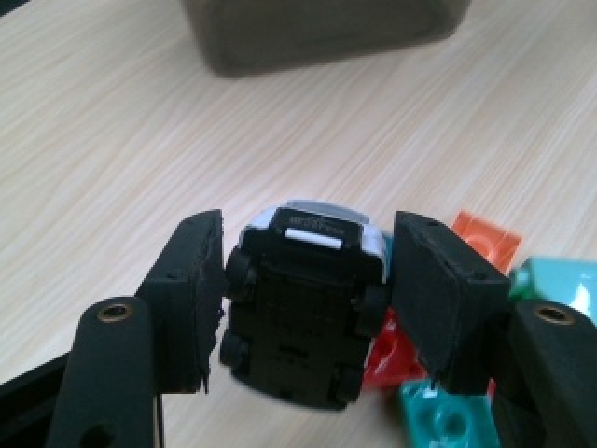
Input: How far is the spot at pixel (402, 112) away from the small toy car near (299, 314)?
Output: 8.3 inches.
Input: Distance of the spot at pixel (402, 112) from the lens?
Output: 10.8 inches.
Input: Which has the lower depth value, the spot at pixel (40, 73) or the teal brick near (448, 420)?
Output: The teal brick near (448, 420).
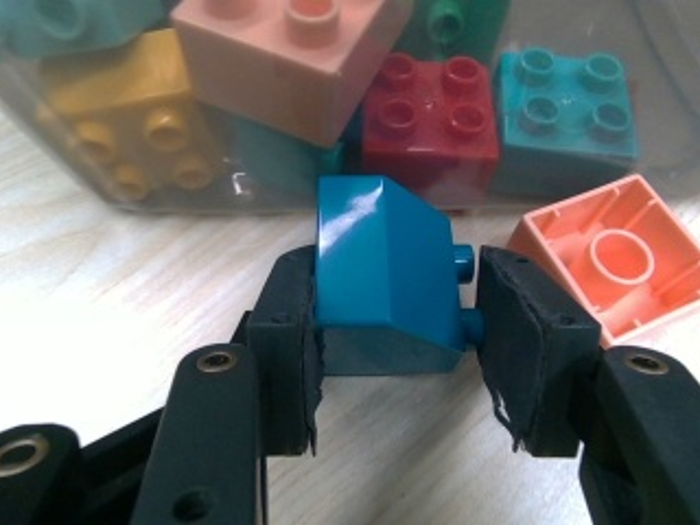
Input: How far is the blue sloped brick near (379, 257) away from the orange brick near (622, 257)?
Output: 2.0 inches.
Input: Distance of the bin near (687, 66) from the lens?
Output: 3.2 inches.
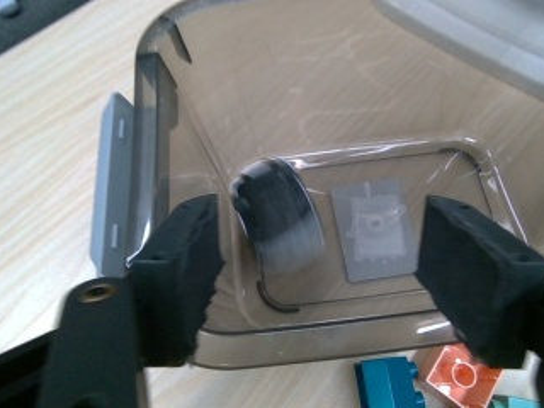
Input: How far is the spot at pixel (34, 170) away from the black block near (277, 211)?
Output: 8.1 inches.
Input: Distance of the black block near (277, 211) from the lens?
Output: 9.1 inches.
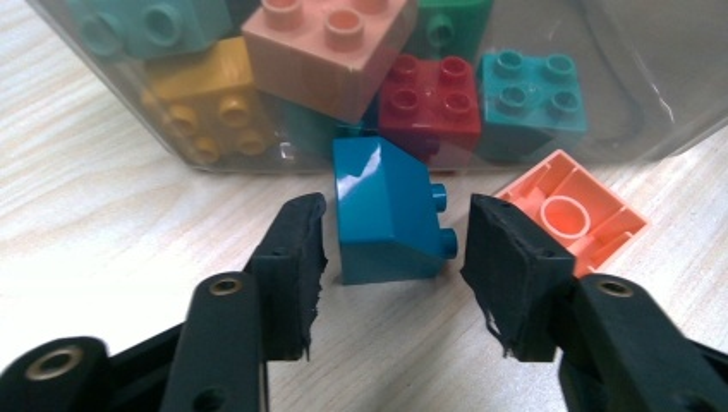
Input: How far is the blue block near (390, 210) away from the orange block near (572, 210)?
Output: 1.9 inches.
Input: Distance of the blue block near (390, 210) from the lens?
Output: 3.6 inches.
